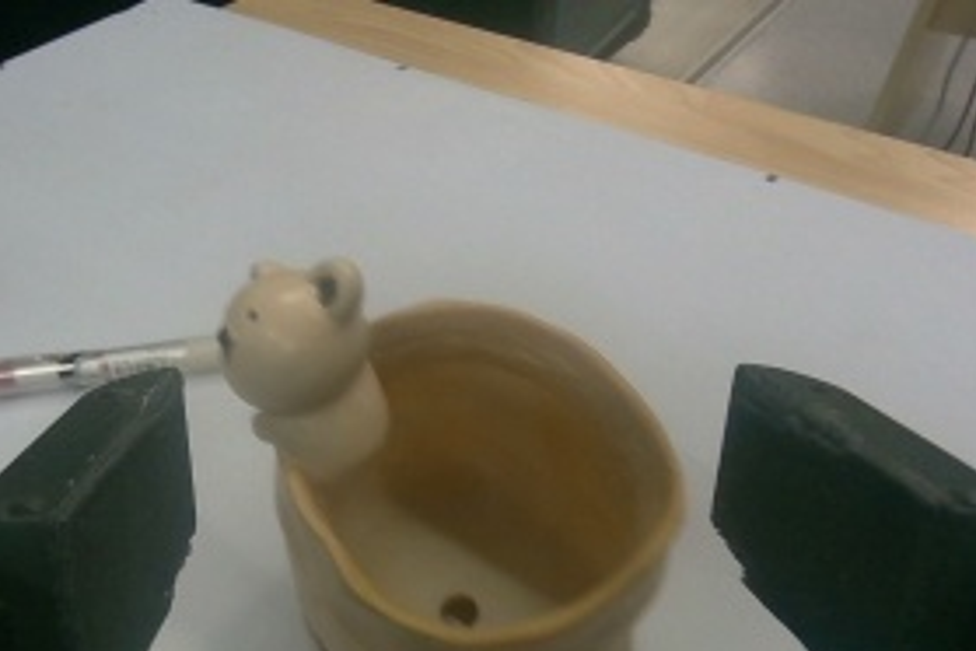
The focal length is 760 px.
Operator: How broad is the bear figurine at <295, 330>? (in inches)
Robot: 0.9 inches
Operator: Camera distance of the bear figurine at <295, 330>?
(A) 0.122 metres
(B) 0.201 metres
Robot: (A)
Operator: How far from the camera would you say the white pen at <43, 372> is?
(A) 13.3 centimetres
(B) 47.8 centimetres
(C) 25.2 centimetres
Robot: (C)
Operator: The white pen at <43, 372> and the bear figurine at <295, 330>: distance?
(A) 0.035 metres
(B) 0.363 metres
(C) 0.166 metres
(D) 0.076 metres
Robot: (C)
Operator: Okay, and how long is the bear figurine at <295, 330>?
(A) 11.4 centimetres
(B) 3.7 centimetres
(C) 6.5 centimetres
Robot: (B)
